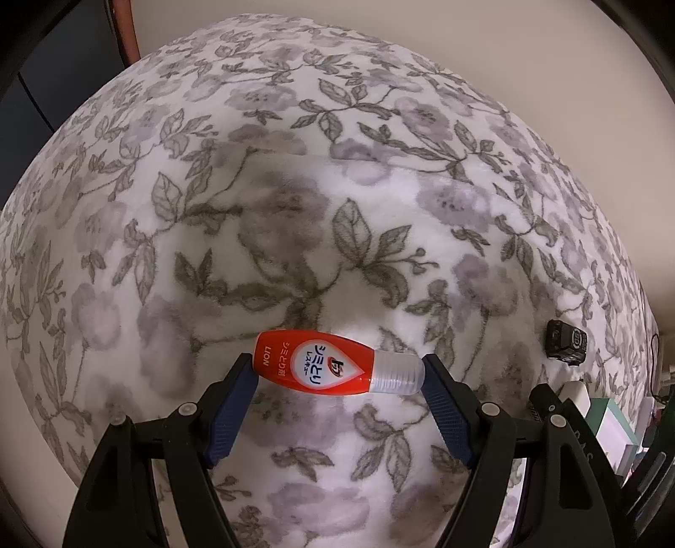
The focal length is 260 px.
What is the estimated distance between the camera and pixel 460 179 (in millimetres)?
196

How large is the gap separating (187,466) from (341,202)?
169 millimetres

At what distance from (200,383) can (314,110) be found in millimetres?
238

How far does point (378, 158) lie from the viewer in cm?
18.9

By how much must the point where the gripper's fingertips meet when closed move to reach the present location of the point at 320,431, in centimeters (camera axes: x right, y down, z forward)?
(-0.9, 4.7, 0.4)

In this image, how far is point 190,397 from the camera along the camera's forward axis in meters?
0.128

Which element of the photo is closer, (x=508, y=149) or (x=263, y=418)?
(x=263, y=418)

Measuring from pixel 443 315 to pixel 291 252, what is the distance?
0.107 meters

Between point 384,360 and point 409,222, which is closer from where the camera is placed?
point 384,360

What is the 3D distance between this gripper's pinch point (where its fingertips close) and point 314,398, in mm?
32

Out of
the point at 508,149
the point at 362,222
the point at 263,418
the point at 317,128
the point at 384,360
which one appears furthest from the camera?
the point at 508,149

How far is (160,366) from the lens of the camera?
0.130 m

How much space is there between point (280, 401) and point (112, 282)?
0.148 metres

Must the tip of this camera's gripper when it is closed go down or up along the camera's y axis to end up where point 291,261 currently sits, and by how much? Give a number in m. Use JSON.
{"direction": "up", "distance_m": 0.052}

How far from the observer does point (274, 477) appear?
0.402ft

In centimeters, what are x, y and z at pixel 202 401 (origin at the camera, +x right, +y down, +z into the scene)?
(-4.8, 4.0, 7.7)

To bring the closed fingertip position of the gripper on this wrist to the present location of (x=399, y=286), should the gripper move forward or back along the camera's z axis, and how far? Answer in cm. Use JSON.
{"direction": "forward", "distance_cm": 3.2}

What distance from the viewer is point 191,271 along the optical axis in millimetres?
147

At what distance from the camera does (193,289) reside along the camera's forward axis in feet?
0.475

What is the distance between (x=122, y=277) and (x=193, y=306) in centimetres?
6.8

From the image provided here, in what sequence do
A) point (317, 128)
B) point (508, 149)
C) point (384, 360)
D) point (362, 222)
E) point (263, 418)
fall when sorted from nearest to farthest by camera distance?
point (384, 360)
point (263, 418)
point (362, 222)
point (317, 128)
point (508, 149)

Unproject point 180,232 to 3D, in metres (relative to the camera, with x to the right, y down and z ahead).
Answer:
(-0.107, -0.039, 0.152)

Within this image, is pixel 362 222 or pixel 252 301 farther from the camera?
pixel 362 222

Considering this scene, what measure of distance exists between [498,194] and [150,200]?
302 mm

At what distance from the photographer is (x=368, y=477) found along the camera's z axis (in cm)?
12.9

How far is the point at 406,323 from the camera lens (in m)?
0.157

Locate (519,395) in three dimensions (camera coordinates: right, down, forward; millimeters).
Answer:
(144, 83, 154)
